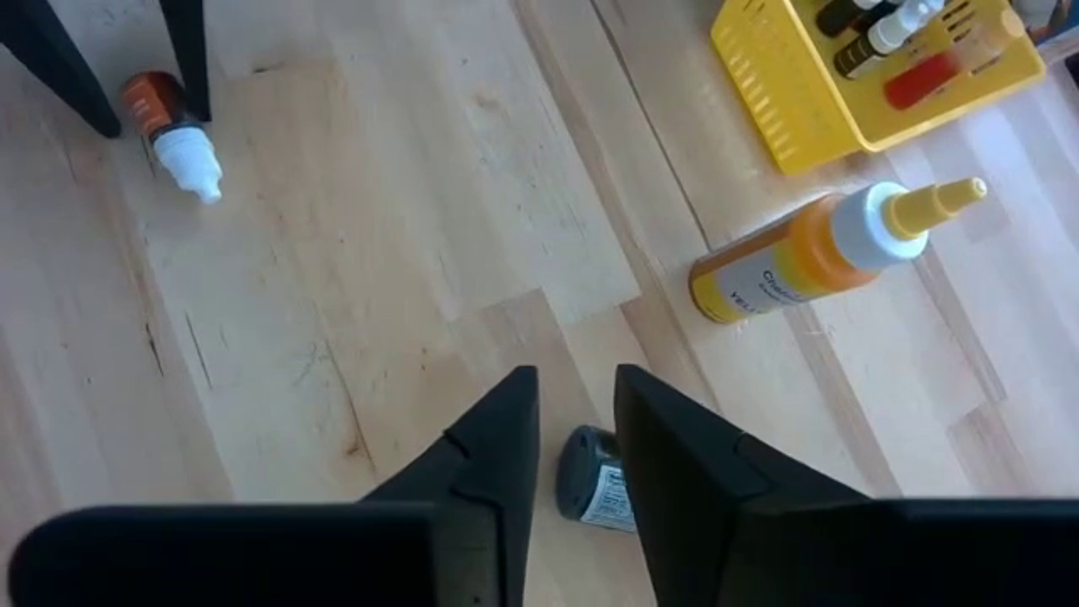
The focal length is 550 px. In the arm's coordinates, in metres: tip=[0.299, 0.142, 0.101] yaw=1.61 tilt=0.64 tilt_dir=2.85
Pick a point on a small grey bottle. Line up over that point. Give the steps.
Small grey bottle: at (592, 481)
Spot straight below the gripper: (495, 416)
Gap right in the image ≈ 0.029 m
Gap up in the image ≈ -0.022 m
Image right, in the arm's axes = (cos(yaw), sin(yaw)) = (cos(1.61), sin(1.61)) = (-0.039, 0.999)
Image up, in the arm's axes = (-sin(yaw), cos(yaw)) = (-0.999, -0.039)
Move = gap right × image right + gap up × image up = 0.029 × (-0.039, 0.999) + (-0.022) × (-0.999, -0.039) = (0.021, 0.030) m
New position = tip + move = (0.299, 0.142) + (0.021, 0.030) = (0.320, 0.172) m
Length of the move = √(0.021² + 0.030²) = 0.037 m
Already lined up (within 0.02 m)? 0.037 ≥ 0.02, so no
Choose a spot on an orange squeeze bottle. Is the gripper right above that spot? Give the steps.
Orange squeeze bottle: at (828, 248)
Spot straight below the gripper: (495, 416)
Gap right in the image ≈ 0.100 m
Gap up in the image ≈ 0.053 m
Image right, in the arm's axes = (cos(yaw), sin(yaw)) = (cos(1.61), sin(1.61)) = (-0.039, 0.999)
Image up, in the arm's axes = (-sin(yaw), cos(yaw)) = (-0.999, -0.039)
Move = gap right × image right + gap up × image up = 0.100 × (-0.039, 0.999) + 0.053 × (-0.999, -0.039) = (-0.057, 0.098) m
New position = tip + move = (0.299, 0.142) + (-0.057, 0.098) = (0.242, 0.240) m
Length of the move = √((-0.057)² + 0.098²) = 0.113 m
Lined up (within 0.02 m)? 0.113 ≥ 0.02, so no
